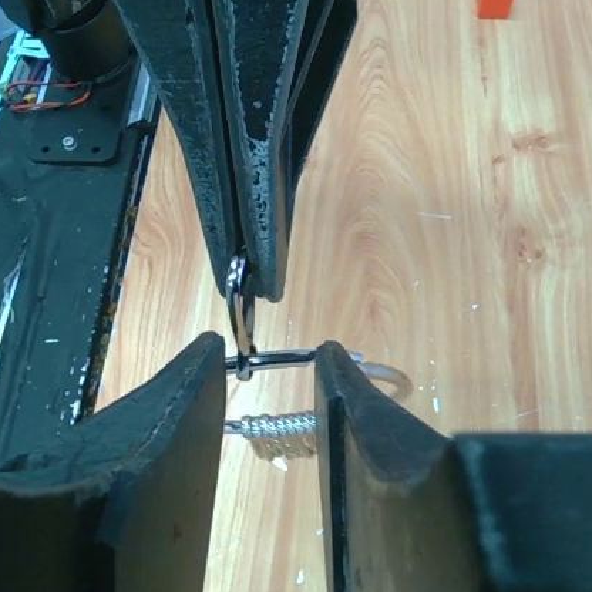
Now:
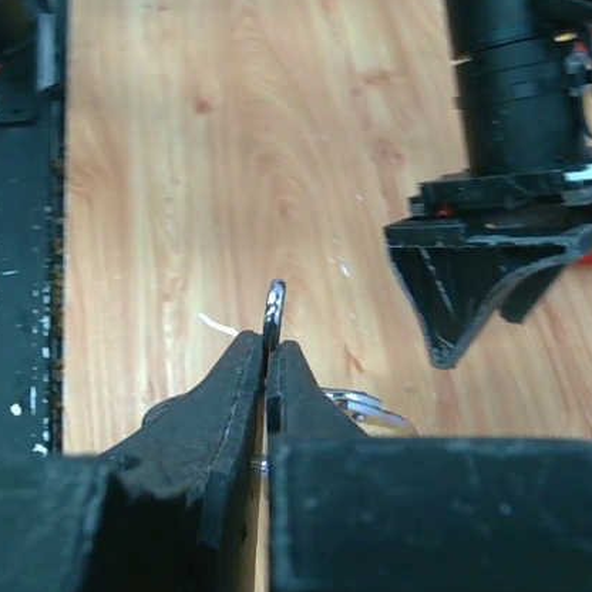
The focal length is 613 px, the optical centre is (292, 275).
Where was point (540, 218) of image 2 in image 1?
out of view
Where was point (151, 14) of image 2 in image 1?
hidden
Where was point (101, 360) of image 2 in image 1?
hidden
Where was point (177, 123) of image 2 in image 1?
hidden
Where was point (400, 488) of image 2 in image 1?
on the gripper
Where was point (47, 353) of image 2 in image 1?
hidden
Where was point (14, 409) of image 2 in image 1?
hidden
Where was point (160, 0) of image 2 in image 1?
hidden
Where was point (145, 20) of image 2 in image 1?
hidden
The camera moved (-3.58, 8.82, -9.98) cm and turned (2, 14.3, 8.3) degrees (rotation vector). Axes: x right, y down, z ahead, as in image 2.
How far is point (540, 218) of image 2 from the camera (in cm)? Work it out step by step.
In image 1: out of view, so can't triangulate
Depth by eye ≈ 27.5 cm
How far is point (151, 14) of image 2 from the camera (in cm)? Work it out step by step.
In image 1: hidden, so can't triangulate
Depth by eye ≈ 58.8 cm
